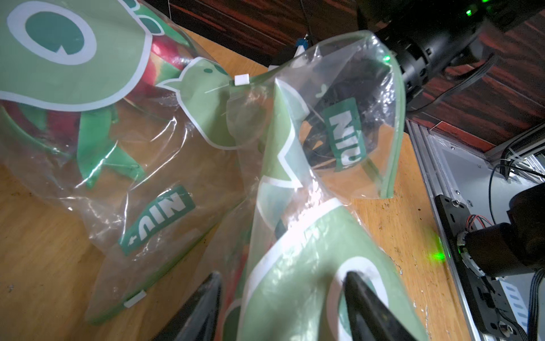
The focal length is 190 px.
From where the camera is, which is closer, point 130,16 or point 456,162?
point 130,16

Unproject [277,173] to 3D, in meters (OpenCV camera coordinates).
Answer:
(-0.001, 0.000, 0.095)

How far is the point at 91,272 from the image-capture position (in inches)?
6.20

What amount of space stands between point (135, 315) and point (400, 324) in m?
0.19

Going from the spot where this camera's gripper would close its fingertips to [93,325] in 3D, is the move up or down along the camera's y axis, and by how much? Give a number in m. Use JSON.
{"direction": "down", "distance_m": 0.057}

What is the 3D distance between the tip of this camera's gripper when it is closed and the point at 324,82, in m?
0.11

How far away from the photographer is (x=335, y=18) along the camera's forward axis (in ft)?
1.21

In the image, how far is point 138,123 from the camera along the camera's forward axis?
0.16 m

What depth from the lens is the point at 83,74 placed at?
0.463 feet

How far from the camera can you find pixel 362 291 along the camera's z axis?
77 mm

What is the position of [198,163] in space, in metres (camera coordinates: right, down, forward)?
(-0.076, -0.008, 0.180)

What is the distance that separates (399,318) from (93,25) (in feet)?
0.89

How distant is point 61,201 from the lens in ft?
0.42

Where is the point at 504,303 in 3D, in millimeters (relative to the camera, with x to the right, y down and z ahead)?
(324, 175, 272)

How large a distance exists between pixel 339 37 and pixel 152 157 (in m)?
0.17

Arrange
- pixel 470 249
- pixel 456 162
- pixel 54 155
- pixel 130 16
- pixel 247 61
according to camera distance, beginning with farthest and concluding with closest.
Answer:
pixel 456 162 > pixel 247 61 > pixel 470 249 > pixel 130 16 > pixel 54 155

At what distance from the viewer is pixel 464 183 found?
0.43 meters

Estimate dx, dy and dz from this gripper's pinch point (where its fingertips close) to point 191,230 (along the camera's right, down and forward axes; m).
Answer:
(-0.079, -0.001, 0.076)

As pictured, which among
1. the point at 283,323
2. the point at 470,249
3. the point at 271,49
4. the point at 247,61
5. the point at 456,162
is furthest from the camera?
the point at 456,162

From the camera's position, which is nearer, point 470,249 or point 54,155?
point 54,155

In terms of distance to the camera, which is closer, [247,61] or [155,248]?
[155,248]

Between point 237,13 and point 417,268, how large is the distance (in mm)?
528

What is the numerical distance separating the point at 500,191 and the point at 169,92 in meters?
0.71

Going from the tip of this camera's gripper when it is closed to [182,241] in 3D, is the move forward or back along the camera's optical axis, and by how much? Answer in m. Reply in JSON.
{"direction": "forward", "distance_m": 0.071}

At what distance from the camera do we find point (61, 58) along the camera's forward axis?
135mm

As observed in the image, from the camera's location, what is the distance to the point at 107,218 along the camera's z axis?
0.467 feet

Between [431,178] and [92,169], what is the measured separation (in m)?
0.53
